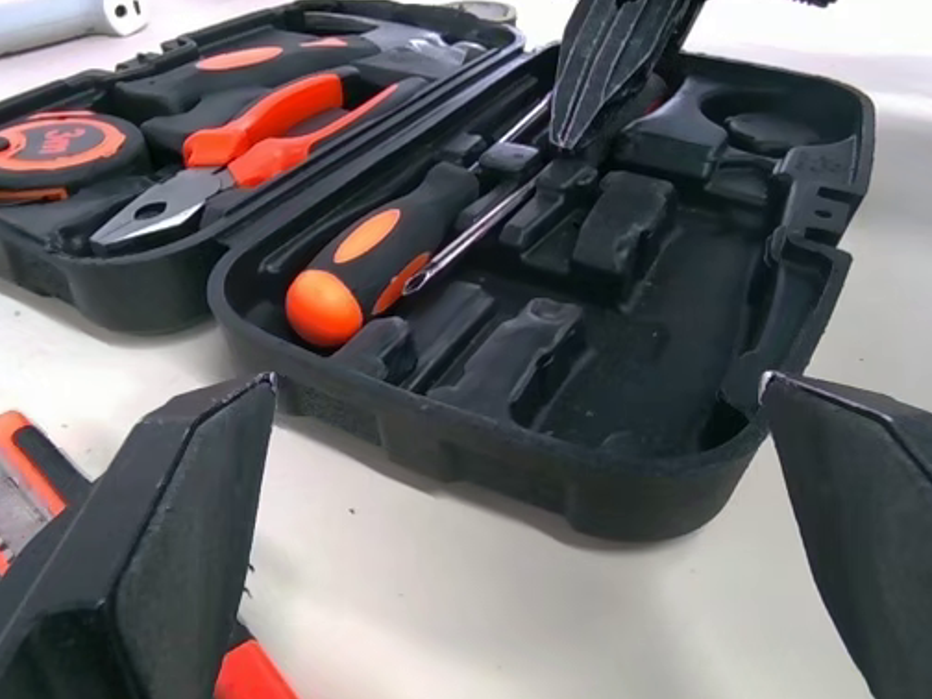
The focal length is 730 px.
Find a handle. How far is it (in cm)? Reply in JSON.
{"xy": [357, 276], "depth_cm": 19.2}
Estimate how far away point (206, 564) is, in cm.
7.4
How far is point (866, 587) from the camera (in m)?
0.077
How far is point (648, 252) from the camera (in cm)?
21.8
